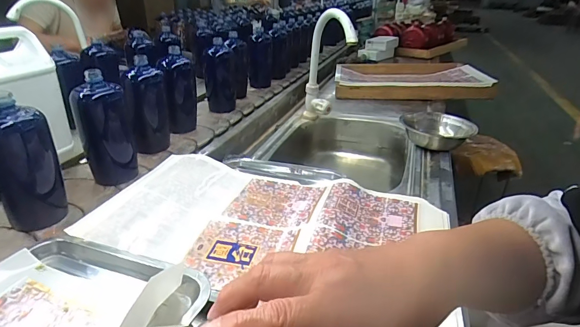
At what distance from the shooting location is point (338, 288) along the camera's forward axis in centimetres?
21.1

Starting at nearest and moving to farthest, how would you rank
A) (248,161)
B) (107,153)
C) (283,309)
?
(283,309)
(107,153)
(248,161)

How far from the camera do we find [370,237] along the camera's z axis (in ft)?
1.733

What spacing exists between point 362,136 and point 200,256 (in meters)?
0.665

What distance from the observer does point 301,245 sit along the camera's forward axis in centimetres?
49.2

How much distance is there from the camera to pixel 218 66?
1.032 m

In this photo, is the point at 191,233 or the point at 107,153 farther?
the point at 107,153

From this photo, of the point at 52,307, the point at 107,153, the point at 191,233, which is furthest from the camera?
the point at 107,153

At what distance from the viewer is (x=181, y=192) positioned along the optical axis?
24.24 inches

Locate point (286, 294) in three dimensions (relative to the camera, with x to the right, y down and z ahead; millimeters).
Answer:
(-2, 79, 221)

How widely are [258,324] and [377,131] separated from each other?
0.876 m

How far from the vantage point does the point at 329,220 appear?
536 mm

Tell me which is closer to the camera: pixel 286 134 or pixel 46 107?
pixel 46 107

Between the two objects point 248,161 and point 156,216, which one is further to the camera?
point 248,161

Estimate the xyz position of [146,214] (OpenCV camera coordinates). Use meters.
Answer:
(-0.217, 0.076, 0.553)

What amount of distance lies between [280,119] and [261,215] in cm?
55.3

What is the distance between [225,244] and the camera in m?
0.517

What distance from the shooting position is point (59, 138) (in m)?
0.693

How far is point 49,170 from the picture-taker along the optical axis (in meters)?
0.533

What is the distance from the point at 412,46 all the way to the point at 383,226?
1.686m

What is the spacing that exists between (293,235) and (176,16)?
5.940 ft

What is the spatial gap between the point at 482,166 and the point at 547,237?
4.003 ft

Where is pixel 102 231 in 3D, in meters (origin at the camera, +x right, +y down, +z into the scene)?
(-0.260, 0.095, 0.506)
